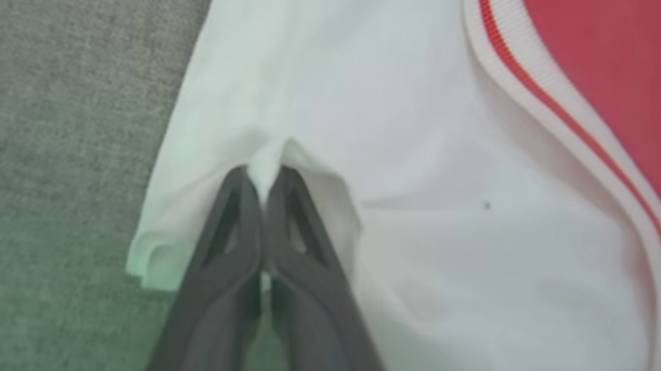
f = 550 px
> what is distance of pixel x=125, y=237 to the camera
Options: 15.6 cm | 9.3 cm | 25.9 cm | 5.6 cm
9.3 cm
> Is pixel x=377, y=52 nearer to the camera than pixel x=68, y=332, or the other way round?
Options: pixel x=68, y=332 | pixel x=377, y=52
pixel x=68, y=332
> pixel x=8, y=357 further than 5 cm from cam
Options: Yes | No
Yes
